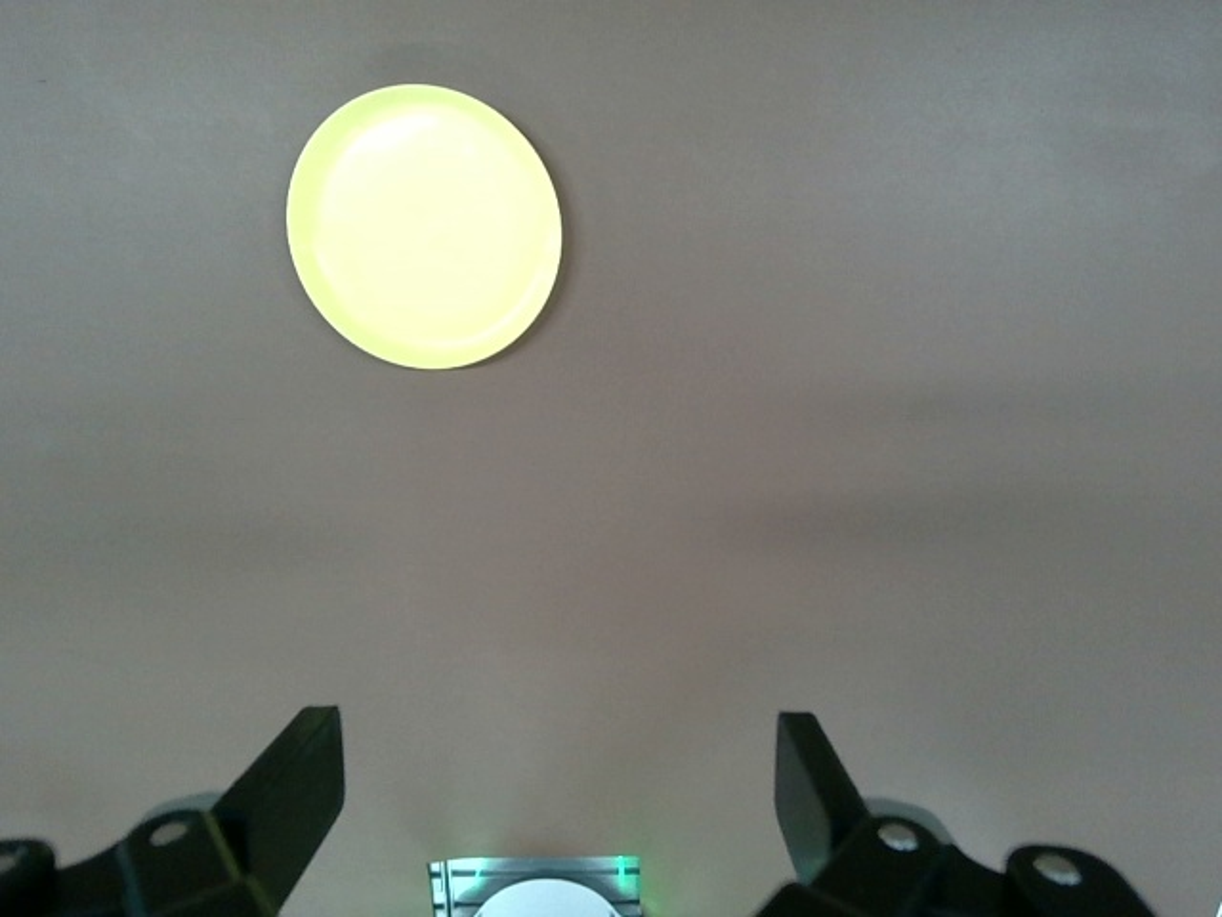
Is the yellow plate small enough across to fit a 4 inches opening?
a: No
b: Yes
a
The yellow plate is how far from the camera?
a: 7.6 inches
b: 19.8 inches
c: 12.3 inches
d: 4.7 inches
b
